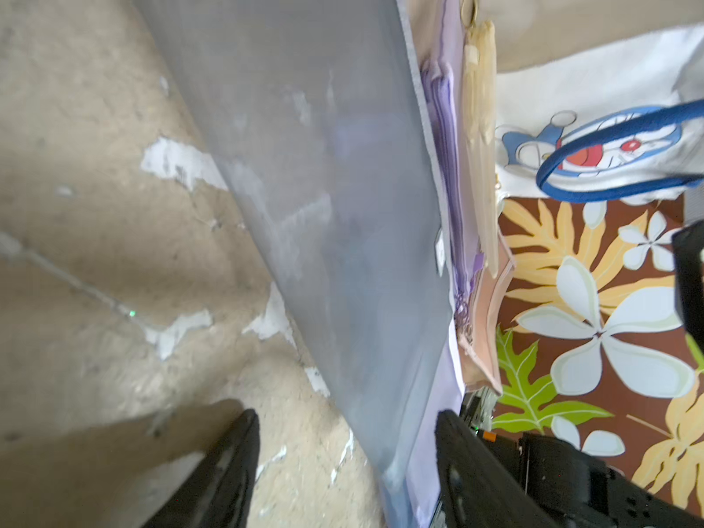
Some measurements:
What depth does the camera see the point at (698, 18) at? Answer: 22.1 cm from the camera.
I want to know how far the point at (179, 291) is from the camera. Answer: That's 7.4 cm.
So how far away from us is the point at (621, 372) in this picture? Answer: 56.2 cm or so.
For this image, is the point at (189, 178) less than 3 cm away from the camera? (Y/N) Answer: N
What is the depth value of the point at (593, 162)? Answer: Close to 36.8 cm.
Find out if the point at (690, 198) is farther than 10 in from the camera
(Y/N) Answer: Y
